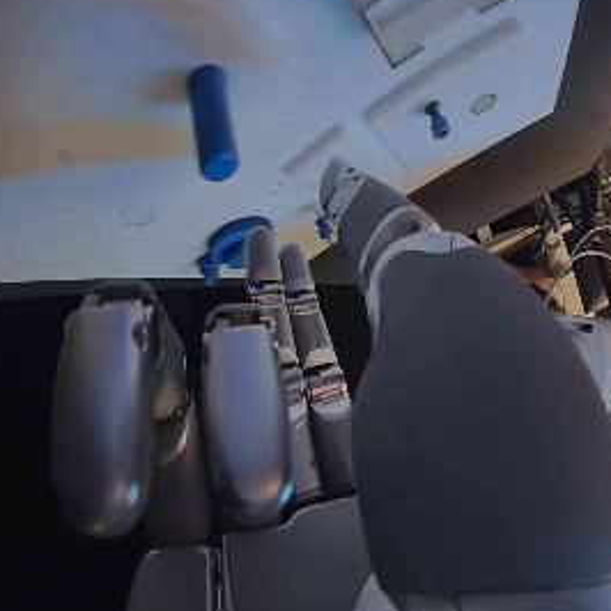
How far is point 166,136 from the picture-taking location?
151 mm

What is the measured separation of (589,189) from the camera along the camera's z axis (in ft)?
1.799

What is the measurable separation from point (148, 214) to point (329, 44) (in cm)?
14.8

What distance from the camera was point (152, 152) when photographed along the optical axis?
157 mm

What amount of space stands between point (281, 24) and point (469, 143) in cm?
21.7

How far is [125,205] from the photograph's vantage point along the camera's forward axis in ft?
0.605

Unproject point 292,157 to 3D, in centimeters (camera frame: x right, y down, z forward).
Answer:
(-1.1, -8.2, 20.9)

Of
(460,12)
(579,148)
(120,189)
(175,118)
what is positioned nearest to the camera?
(460,12)

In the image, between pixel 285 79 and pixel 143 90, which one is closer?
pixel 143 90

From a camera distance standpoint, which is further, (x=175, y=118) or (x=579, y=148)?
(x=579, y=148)

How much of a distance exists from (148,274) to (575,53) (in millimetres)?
405

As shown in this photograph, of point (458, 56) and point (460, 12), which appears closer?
point (460, 12)

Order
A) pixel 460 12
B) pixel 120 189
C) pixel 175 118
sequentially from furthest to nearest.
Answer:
pixel 120 189
pixel 175 118
pixel 460 12

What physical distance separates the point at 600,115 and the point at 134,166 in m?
0.510

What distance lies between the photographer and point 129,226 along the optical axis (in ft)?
0.671

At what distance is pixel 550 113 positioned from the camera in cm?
23.3

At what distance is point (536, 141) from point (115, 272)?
0.464 meters

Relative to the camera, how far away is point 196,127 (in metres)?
0.115

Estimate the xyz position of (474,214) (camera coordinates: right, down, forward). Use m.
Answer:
(0.305, -0.138, 0.502)

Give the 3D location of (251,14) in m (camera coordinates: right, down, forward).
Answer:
(-0.027, -0.095, 0.108)

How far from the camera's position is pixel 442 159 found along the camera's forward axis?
26.8 cm

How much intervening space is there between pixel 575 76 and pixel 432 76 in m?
0.176

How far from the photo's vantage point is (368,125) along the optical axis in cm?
19.6
